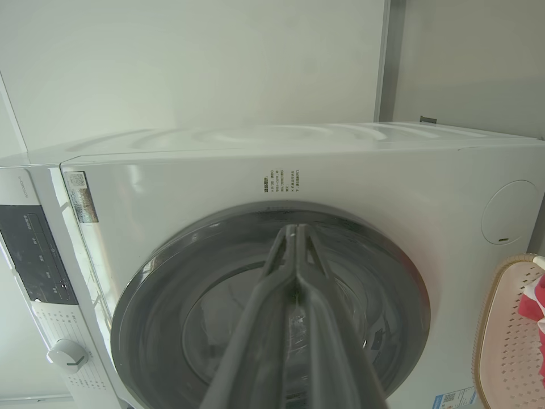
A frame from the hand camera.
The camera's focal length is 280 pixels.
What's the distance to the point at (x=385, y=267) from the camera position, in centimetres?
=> About 39.5 centimetres
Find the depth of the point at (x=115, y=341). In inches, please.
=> About 16.6 inches
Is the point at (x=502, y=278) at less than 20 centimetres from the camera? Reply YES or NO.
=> NO
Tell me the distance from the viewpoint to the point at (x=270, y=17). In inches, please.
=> About 34.1 inches
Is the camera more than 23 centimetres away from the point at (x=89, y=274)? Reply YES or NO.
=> YES
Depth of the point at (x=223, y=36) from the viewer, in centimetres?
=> About 88.3 centimetres
